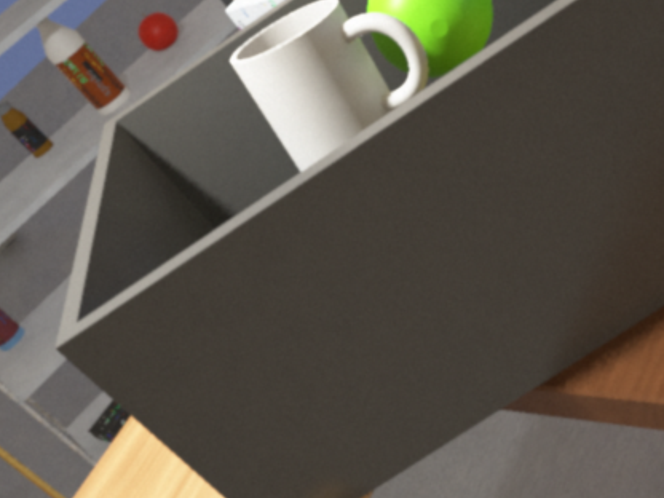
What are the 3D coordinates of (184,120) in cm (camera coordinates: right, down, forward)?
(-9.8, -8.6, 69.6)

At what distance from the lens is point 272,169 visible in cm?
72.1

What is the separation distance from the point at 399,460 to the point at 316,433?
0.049m

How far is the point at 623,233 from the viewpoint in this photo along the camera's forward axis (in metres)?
0.482

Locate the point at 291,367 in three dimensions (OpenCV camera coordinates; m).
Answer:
(-0.019, 0.057, 0.499)

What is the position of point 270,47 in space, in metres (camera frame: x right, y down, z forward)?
(-0.035, -0.115, 0.584)

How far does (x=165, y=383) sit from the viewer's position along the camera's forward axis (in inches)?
19.50

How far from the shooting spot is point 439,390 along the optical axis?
0.517 m

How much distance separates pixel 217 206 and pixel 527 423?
812 mm

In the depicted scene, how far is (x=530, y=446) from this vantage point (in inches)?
54.16

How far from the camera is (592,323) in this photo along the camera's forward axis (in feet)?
1.663

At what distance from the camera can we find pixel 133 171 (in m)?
0.664

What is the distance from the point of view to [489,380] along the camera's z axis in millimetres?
517

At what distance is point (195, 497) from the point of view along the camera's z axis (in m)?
0.640
